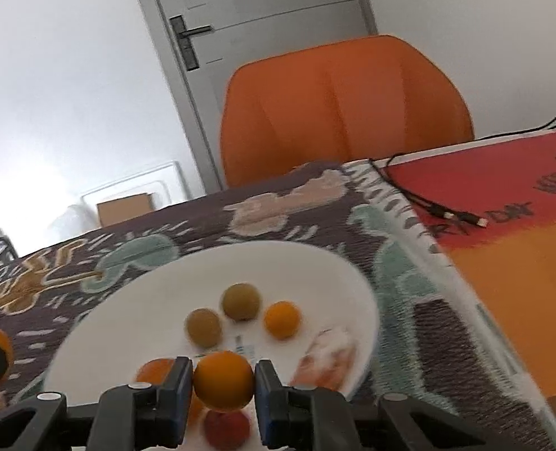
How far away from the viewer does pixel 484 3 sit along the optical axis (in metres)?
0.847

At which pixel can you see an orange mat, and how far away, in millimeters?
[553,245], 295 millimeters

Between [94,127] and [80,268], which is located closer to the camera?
[80,268]

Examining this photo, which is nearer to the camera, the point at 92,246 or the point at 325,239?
the point at 325,239

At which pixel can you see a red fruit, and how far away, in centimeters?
(227, 431), 18.6 centimeters

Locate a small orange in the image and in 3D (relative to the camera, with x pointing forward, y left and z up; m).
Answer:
[224,381], at (0.117, 0.015, -0.046)

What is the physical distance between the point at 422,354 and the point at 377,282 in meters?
0.076

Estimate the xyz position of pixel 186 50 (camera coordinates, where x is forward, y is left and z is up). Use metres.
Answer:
(1.565, 0.348, 0.716)

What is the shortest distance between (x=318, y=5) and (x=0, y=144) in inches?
59.77

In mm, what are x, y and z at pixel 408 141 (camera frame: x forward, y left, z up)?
(768, -251, 162)

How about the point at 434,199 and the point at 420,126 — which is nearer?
the point at 434,199

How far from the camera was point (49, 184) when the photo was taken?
170.2 centimetres

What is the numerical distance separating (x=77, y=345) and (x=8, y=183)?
182.3cm

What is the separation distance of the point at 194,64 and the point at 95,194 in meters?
0.714

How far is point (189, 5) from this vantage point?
1.493 m

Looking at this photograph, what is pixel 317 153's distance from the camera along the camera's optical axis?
78.8 cm

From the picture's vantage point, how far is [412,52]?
752mm

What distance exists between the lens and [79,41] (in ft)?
4.885

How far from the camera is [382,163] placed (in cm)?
52.1

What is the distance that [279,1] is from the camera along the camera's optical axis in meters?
1.533

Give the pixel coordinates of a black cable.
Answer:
(435, 209)
